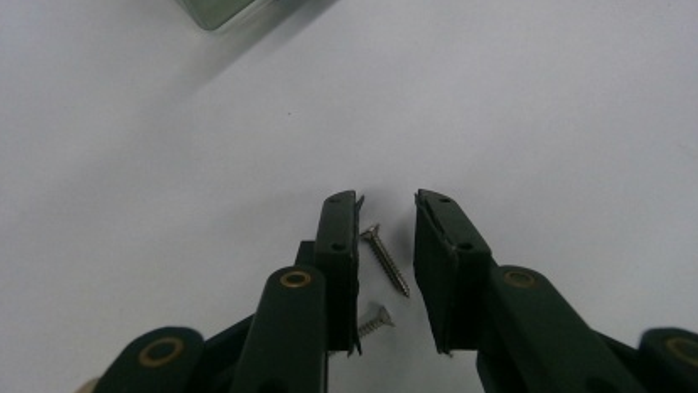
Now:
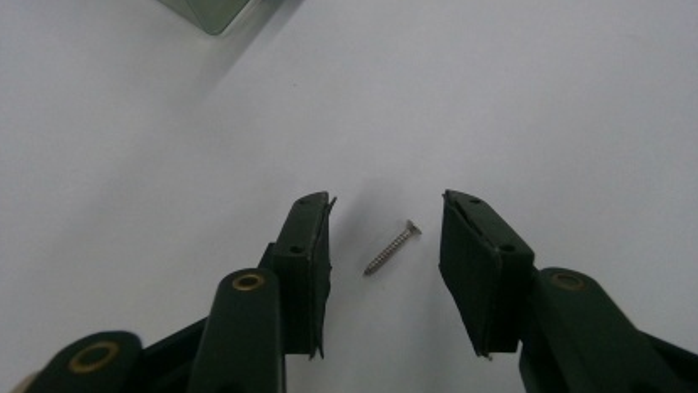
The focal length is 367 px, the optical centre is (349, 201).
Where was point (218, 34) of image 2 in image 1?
[213, 30]
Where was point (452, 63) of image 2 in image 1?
[474, 133]
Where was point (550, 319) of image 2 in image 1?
on the gripper
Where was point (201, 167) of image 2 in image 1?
[153, 185]
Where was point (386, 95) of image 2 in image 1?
[391, 152]
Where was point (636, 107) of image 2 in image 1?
[664, 235]
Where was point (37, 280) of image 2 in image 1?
out of view
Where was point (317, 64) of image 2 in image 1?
[320, 96]
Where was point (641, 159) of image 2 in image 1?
[654, 297]
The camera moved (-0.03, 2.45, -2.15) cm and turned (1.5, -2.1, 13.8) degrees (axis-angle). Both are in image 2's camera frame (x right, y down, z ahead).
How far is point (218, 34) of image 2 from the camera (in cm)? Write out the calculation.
In image 1: (213, 30)
Lens distortion: small
Without the rotation = (213, 30) rotated by (-1.5, 2.1, -13.8) degrees = (195, 78)
Parallax in y = 78 - 34 = 44 px
Pixels from centre = 78 - 201 = -123 px
Depth = (focal length * move down - pixels from centre * move ahead) / parallax = (367 * 2.45 - (-123) * (-2.15)) / 44 = (899.15 - 264.45) / 44 = 634.7 / 44 = 14.4 cm
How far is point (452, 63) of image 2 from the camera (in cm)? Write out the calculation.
In image 1: (474, 133)
Lens distortion: small
Without the rotation = (474, 133) rotated by (-1.5, 2.1, -13.8) degrees = (469, 112)
Parallax in y = 112 - 63 = 49 px
Pixels from centre = 112 - 201 = -89 px
Depth = (focal length * move down - pixels from centre * move ahead) / parallax = (367 * 2.45 - (-89) * (-2.15)) / 49 = (899.15 - 191.35) / 49 = 707.8 / 49 = 14.4 cm
